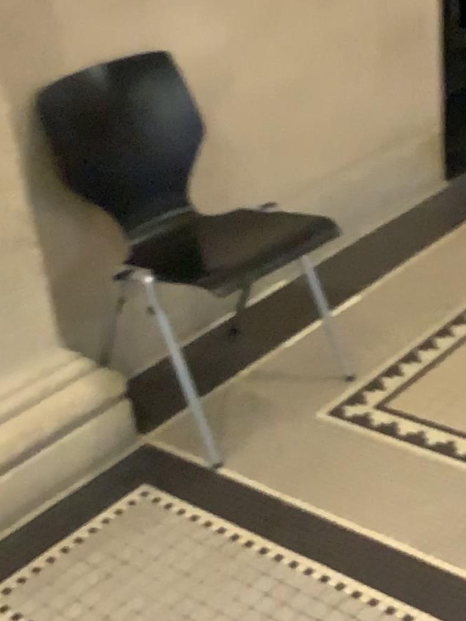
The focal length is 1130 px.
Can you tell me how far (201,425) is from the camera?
108 inches

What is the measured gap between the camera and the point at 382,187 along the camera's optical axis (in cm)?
374

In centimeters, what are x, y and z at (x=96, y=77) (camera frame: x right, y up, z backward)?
(-32, 56, -272)

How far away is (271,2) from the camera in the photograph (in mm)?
3144

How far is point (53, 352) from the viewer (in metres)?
2.62

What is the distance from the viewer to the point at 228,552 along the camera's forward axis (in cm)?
233

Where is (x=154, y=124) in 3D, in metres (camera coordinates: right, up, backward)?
(-0.19, 0.46, -2.82)

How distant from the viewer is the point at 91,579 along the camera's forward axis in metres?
2.31

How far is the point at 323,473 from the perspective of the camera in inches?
99.5

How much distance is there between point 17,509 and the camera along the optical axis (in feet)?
8.22

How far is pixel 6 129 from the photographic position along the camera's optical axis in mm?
2404

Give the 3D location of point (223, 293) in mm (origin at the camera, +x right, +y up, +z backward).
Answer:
(-20, 37, -2493)

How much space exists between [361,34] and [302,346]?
1.05 metres
